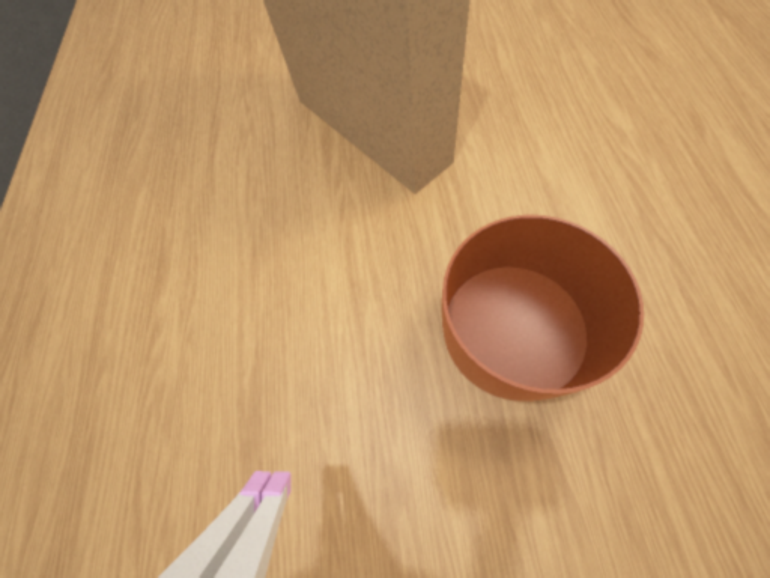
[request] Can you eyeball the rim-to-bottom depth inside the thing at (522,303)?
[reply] About 61 mm.
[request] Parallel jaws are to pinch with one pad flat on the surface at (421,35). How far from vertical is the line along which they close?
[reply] About 90°.
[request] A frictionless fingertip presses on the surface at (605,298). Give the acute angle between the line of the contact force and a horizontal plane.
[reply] About 3°.
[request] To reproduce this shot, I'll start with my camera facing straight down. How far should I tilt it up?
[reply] About 24°.
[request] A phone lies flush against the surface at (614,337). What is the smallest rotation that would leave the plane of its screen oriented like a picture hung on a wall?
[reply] About 2°.
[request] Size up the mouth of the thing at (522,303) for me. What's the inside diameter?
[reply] About 101 mm.
